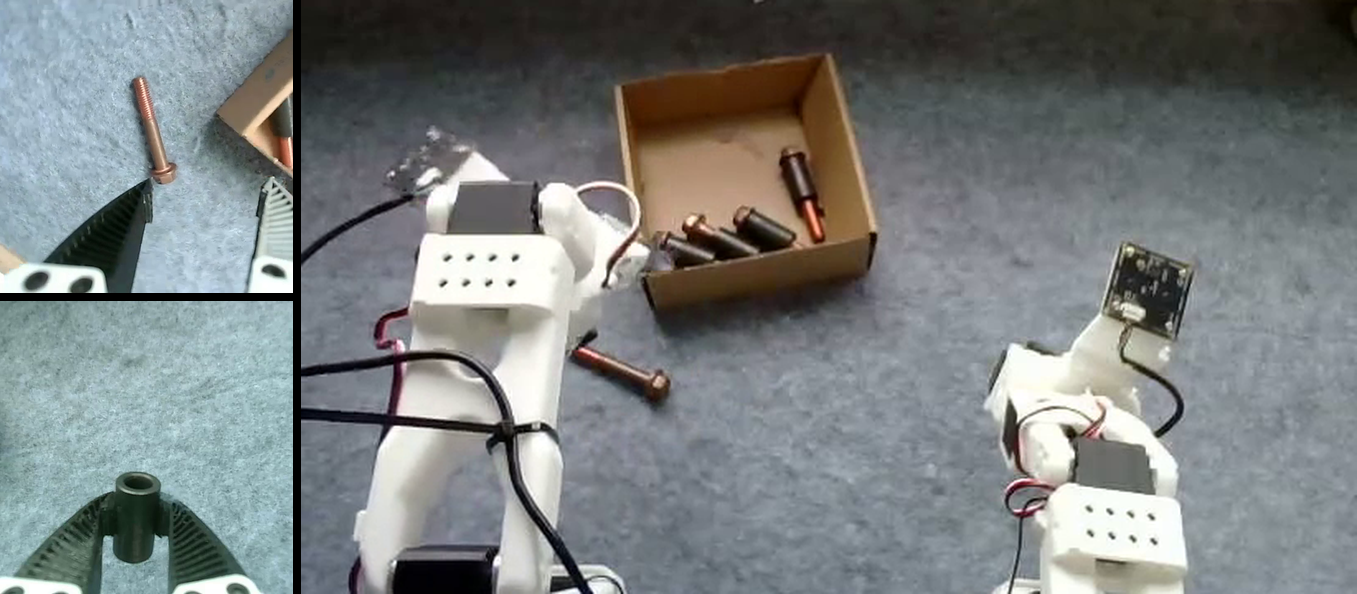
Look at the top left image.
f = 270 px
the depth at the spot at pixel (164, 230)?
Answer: 22.5 centimetres or so.
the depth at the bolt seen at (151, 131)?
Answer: 18.9 centimetres or so.
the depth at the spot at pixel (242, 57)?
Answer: 18.1 centimetres or so.
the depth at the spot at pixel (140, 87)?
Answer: 18.1 centimetres or so.
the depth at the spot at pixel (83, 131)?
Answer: 19.4 centimetres or so.
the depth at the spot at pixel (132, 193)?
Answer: 12.2 centimetres or so.
